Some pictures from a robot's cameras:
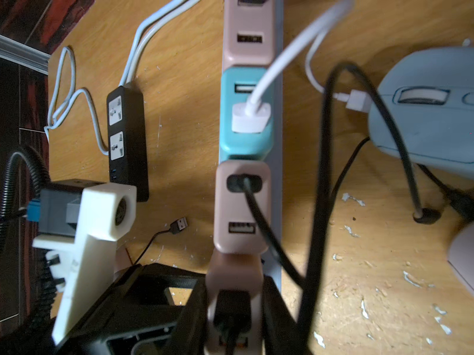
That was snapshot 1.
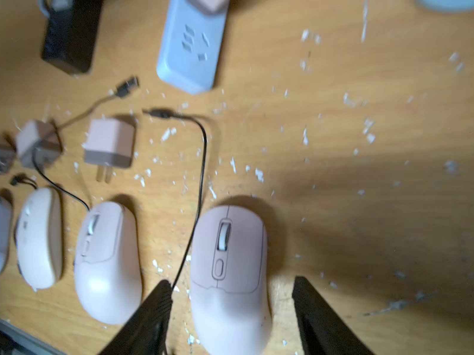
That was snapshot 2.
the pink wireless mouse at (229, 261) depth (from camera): 13 cm
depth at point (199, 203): 18 cm
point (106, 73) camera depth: 23 cm
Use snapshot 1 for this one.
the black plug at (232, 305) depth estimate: 7 cm
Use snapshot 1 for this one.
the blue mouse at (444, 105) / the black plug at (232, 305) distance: 14 cm
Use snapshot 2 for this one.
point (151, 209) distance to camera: 20 cm
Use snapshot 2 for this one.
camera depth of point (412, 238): 13 cm
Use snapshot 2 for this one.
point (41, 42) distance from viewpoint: 28 cm
